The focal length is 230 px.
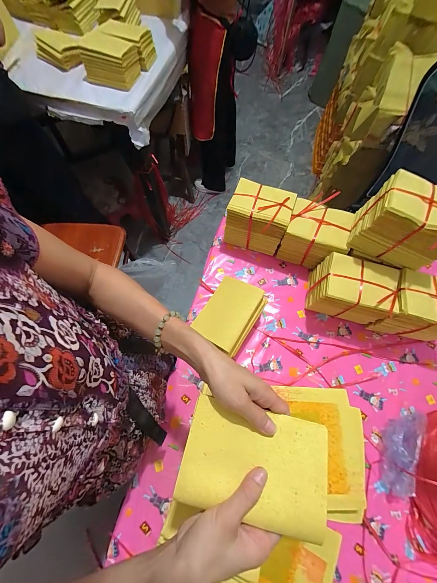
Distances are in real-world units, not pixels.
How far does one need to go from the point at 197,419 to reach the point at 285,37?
9.211 feet

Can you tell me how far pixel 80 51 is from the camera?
2.752 ft

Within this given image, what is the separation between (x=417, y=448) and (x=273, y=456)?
44.8cm

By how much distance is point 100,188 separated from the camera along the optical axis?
4.885 ft

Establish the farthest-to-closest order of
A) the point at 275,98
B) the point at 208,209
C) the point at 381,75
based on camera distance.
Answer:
the point at 275,98
the point at 208,209
the point at 381,75

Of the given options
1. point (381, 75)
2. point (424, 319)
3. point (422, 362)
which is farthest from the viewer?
point (381, 75)

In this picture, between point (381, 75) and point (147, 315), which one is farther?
point (381, 75)

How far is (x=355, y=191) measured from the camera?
1.32 m

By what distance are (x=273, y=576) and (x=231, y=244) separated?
0.75 meters

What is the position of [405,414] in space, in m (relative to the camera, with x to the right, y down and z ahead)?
(0.453, 0.298, 0.569)

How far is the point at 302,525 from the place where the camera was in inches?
9.53

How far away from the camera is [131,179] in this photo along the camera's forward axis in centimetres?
141.4

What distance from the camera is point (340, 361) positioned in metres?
0.61

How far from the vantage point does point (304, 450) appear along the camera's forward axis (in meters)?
0.27

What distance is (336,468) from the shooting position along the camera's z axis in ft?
1.16

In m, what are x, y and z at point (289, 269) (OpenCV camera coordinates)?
(0.212, -0.067, 0.699)

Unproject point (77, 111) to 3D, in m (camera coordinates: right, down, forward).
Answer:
(-0.517, -0.661, 0.864)

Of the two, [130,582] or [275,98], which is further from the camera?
[275,98]

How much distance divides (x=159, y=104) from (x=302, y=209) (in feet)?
2.63

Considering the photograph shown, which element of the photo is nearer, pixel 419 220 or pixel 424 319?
pixel 419 220

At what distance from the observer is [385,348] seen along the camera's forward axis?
62.9 centimetres

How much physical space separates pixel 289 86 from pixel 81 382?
2717mm

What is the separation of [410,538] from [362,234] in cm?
64.7
